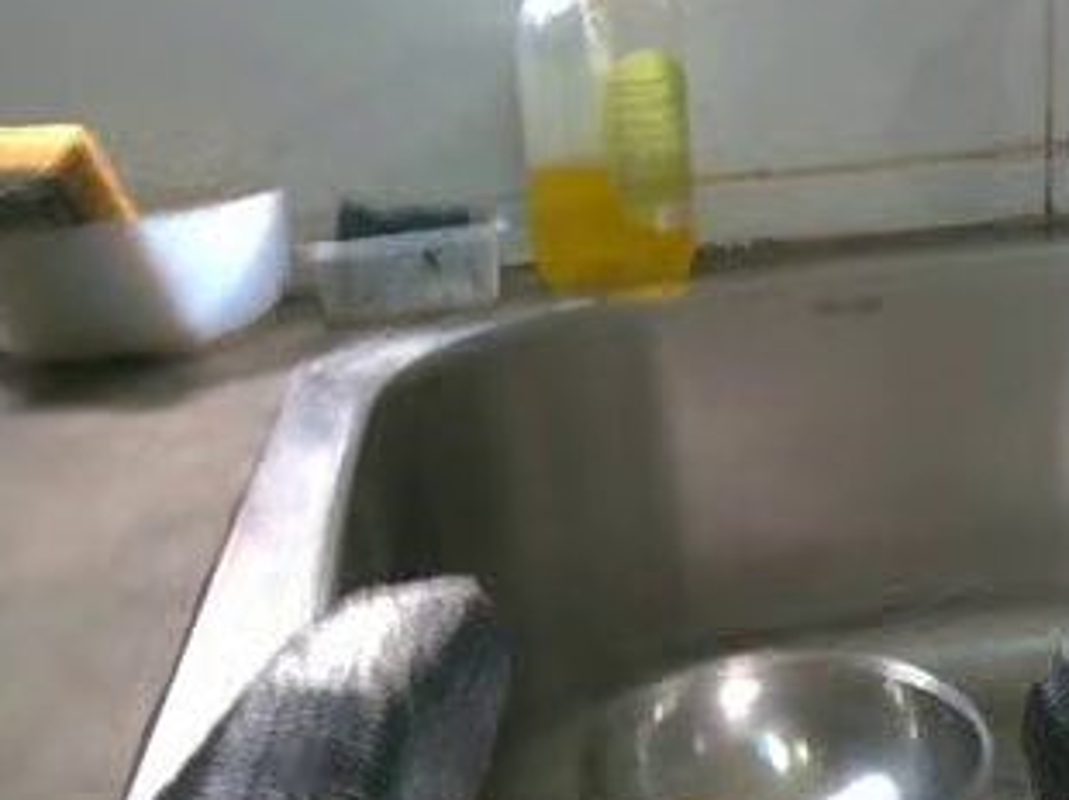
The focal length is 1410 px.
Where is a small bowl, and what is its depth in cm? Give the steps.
Pixel: (791, 753)
Edges: (579, 776), (996, 753)
Size in the image = √((996 - 579)² + (776 - 753)²) = 418 px
Real size ≈ 15.1 cm
Distance = focal length · real size / size in the image = 1410 · 15.1 / 418 = 50.9 cm
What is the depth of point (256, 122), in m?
0.621
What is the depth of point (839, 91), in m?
0.660
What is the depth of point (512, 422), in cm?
56.2
